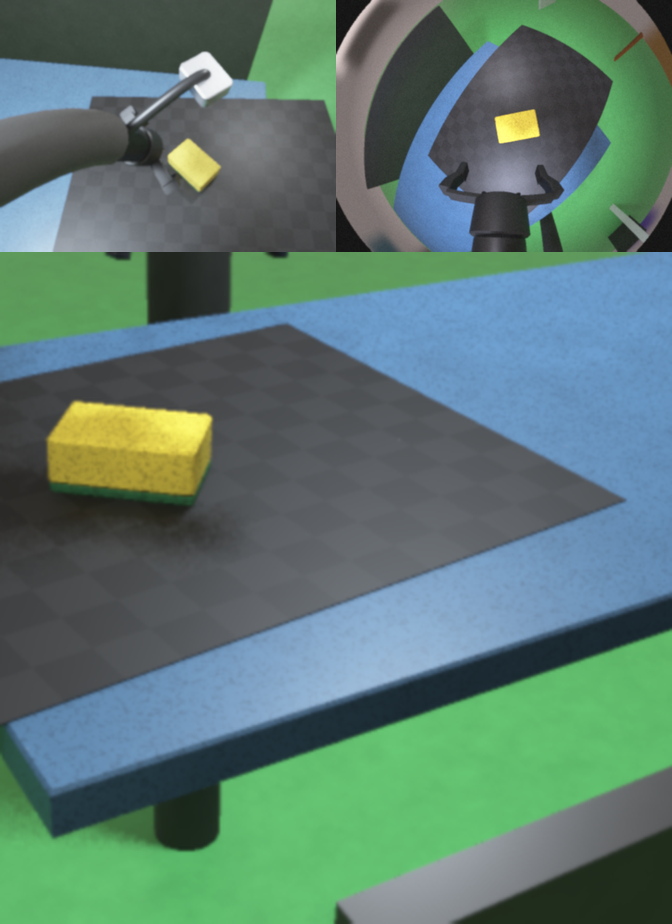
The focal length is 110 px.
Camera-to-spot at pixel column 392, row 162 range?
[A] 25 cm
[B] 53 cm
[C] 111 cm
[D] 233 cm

B

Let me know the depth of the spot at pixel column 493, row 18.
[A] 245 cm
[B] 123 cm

B

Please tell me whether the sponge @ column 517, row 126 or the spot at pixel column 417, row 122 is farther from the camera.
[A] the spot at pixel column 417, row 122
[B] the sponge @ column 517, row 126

A

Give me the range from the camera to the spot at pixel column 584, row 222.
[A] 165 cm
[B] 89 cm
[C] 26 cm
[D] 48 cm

B

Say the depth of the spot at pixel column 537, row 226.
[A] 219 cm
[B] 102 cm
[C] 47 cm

B

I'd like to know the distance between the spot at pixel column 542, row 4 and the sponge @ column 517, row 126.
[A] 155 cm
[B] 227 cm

B

